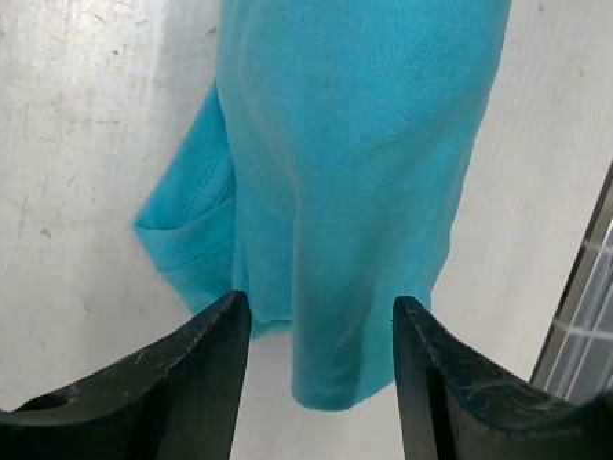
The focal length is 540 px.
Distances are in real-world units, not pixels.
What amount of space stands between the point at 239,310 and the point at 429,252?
0.061 m

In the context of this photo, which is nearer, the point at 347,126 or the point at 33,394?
the point at 347,126

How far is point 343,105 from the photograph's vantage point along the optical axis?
0.428 feet

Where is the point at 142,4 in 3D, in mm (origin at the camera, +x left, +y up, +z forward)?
(56, 77, 189)

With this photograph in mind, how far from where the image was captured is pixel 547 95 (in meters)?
0.243

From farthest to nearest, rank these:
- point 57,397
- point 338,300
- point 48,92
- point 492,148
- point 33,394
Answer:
point 492,148 → point 33,394 → point 48,92 → point 338,300 → point 57,397

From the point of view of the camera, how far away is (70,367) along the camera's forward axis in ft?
0.714

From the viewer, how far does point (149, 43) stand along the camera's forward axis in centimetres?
19.3

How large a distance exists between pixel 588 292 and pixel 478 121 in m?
0.186

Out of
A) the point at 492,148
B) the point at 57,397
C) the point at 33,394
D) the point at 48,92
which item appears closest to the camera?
the point at 57,397

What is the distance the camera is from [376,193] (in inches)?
5.52

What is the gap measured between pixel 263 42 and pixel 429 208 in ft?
0.205

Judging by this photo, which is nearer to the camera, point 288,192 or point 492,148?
point 288,192

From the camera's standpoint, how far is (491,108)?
0.237m

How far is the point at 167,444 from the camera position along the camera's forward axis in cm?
8.4

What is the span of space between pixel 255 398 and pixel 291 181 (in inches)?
5.26

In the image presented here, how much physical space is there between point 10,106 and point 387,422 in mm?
215

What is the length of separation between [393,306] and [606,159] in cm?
18.0

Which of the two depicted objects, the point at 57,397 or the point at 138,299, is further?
the point at 138,299

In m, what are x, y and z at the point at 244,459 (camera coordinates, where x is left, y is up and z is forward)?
(0.029, -0.108, 0.253)

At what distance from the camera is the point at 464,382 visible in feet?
0.275

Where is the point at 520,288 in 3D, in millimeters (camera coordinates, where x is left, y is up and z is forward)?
(-110, -30, 270)

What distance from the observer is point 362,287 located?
0.153m
